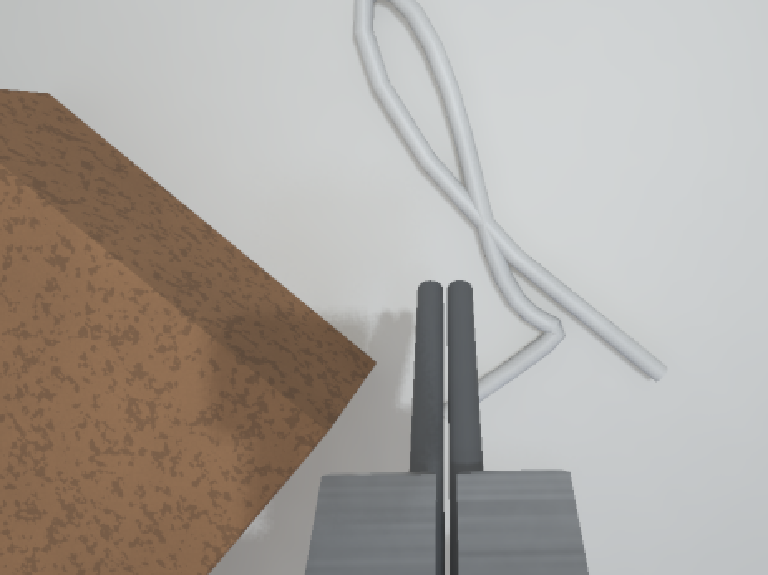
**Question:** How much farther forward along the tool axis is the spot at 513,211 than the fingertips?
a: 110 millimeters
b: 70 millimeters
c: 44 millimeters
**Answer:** b

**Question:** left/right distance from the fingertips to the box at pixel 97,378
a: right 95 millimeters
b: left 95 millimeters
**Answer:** b

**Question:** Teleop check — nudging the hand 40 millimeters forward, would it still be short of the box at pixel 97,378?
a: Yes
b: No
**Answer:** b

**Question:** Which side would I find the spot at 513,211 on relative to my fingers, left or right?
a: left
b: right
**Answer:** b

